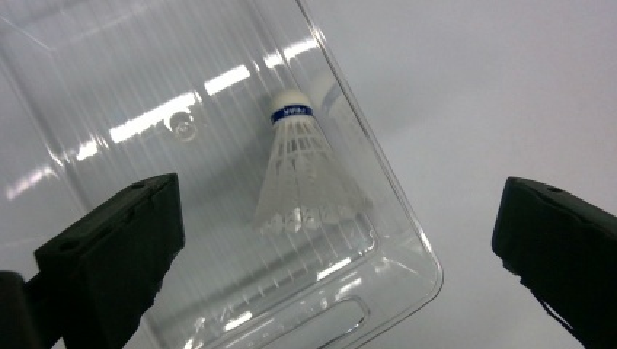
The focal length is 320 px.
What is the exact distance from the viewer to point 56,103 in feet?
0.607

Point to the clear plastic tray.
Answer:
(393, 218)

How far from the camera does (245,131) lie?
19.8cm

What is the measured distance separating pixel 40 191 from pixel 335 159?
0.177m

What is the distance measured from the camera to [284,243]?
199mm

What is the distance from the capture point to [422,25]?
0.693 feet

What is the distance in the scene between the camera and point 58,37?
18.6 centimetres

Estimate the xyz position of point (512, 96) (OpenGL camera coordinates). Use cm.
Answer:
(14.4, 5.4, -21.8)

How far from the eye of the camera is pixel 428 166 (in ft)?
0.690

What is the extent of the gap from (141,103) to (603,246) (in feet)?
0.698

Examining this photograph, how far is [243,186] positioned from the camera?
0.197m

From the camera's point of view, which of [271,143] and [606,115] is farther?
[606,115]

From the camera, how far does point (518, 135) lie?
218 millimetres

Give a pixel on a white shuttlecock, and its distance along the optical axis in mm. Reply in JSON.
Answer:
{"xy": [306, 175], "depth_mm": 200}

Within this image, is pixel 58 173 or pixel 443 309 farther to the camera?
pixel 443 309

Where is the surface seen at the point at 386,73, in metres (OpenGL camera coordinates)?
(0.053, 0.067, -0.208)

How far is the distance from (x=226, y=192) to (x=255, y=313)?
0.078m

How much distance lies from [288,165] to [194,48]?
0.306 ft
